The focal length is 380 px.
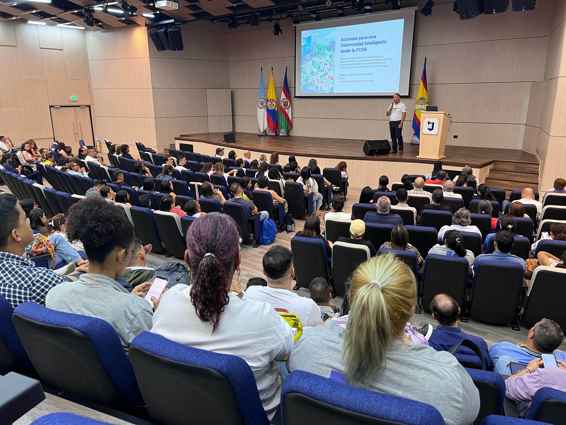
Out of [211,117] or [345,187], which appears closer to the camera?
[345,187]

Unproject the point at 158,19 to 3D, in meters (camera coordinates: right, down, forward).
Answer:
(-4.29, -6.65, 13.18)

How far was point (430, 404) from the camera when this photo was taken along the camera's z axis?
44.3 inches

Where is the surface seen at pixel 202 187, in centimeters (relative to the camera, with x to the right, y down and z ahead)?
(-124, -38, 585)

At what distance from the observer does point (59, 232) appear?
4.25 m

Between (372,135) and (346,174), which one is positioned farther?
(372,135)

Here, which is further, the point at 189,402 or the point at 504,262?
the point at 504,262

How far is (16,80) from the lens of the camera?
14.3m

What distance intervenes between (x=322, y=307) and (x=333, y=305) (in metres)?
0.62

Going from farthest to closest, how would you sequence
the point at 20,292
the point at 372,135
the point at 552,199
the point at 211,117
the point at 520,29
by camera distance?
the point at 211,117, the point at 372,135, the point at 520,29, the point at 552,199, the point at 20,292

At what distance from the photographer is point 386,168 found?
950cm

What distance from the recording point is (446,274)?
362cm

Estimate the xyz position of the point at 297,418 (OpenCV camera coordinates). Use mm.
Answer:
(46, 640, 1185)

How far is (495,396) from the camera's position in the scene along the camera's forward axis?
1.63 metres

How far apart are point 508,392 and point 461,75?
1117 cm

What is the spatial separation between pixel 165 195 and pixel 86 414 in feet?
14.8

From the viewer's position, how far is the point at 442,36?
11.3 m

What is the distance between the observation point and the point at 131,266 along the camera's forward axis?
2.82 m

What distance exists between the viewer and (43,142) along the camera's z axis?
15227 mm

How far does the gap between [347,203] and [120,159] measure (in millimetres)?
6048

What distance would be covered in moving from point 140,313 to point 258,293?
833 mm

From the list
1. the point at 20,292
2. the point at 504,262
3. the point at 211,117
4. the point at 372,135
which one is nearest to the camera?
the point at 20,292

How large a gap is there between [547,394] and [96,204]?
6.73ft
